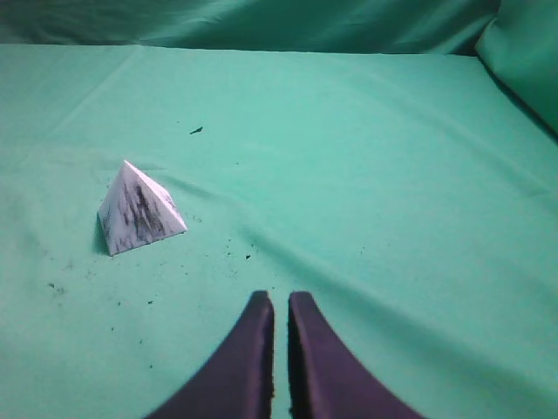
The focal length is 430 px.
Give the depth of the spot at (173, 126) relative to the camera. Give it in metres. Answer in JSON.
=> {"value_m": 0.479}
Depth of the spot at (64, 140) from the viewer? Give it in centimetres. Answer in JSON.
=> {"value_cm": 45.5}
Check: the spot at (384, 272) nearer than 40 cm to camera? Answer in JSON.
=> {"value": true}
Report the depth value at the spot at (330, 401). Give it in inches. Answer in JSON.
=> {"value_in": 2.7}
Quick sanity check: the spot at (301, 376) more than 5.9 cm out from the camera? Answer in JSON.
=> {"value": true}
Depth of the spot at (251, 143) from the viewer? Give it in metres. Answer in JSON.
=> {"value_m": 0.448}
